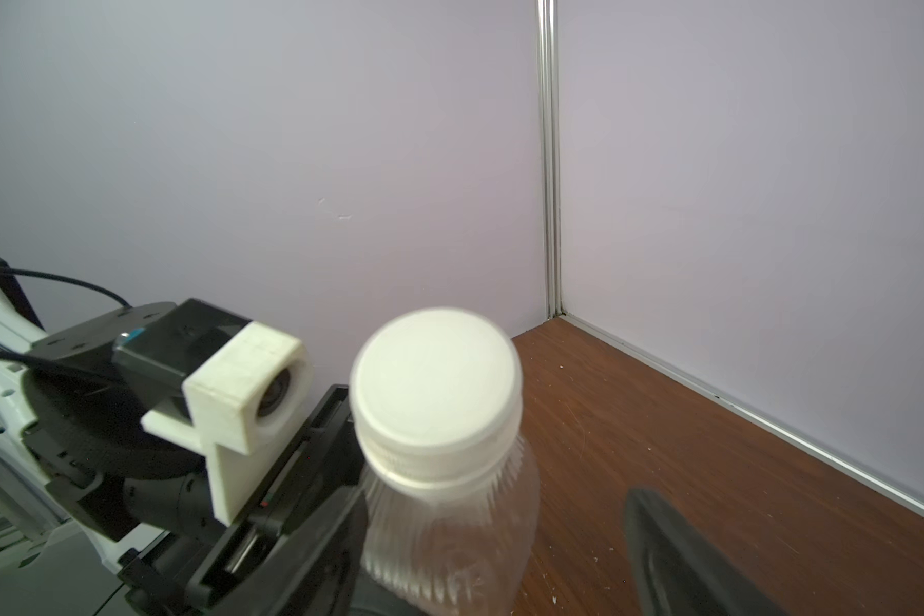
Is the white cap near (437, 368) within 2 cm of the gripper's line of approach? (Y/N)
N
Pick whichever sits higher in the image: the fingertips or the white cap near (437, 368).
the white cap near (437, 368)
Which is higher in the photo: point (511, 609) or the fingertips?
the fingertips
